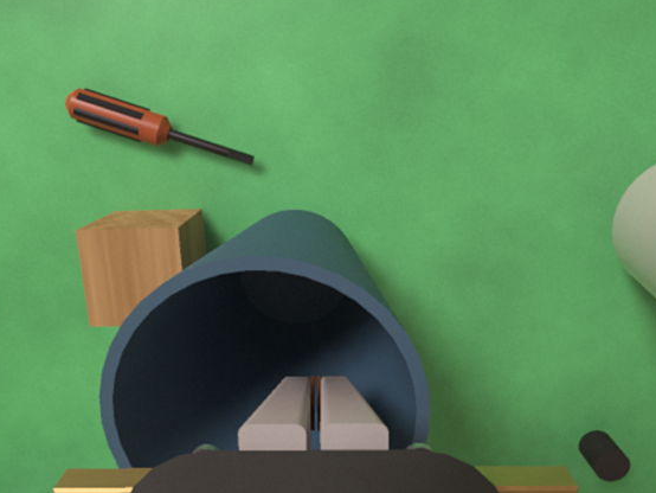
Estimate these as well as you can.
Quick one: depth of the screwdriver at (x=137, y=123)? (in m) Round it. Answer in a sentence. -> The depth is 0.20 m.
How far do you reckon the screwdriver at (x=137, y=123) is from the cup at (x=256, y=344)? (in m) Round it. Tell me briefly. -> Estimated: 0.09 m.
what is distance of the cube at (x=135, y=257) to the camera
(in m) Round it. Answer in a sentence. -> It's 0.19 m away.
